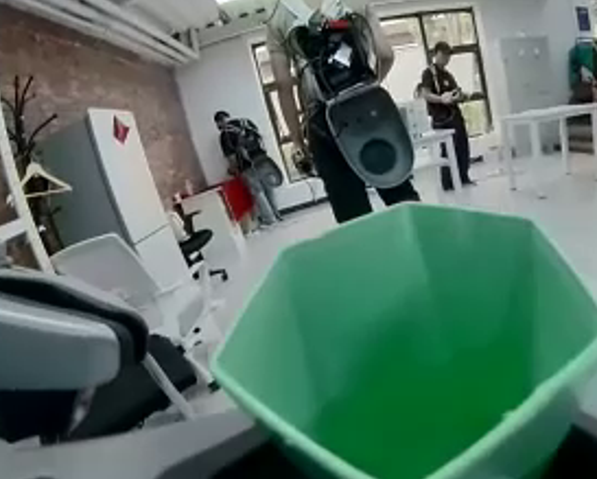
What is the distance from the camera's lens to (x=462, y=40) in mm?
3911

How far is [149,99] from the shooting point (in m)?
3.839

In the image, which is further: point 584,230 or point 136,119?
point 136,119

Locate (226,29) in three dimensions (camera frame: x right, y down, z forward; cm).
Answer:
(-113.1, -276.7, 423.6)

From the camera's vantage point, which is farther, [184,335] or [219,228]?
[219,228]

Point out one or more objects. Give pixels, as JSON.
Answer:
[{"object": "cup", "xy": [414, 311]}]

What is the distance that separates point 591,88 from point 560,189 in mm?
2813

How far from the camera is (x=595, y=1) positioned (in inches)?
117.24

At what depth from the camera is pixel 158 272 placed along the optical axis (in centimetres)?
225.7

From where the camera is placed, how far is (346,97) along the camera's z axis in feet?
4.258

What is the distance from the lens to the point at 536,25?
11.350 ft

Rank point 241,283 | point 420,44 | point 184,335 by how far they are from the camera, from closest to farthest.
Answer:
point 184,335, point 241,283, point 420,44

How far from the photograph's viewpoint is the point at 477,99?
4106 mm

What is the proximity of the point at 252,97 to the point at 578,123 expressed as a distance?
4.495 m

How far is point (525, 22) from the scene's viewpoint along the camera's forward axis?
3483 mm

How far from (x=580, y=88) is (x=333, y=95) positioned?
4838mm

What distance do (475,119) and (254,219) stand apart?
138.01 inches

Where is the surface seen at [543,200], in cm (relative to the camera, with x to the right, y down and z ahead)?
(197.8, -33.6, 218.8)
